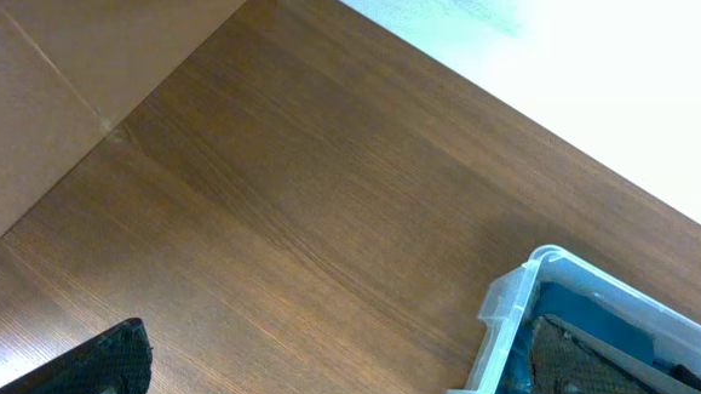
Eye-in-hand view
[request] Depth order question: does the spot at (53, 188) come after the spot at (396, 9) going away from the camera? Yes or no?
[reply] No.
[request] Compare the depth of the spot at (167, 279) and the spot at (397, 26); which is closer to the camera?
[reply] The spot at (167, 279).
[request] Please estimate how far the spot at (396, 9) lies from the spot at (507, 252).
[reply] 427 millimetres.
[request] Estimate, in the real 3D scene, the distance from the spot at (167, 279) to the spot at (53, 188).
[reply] 211 millimetres.
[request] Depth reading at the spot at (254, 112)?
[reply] 612 millimetres.
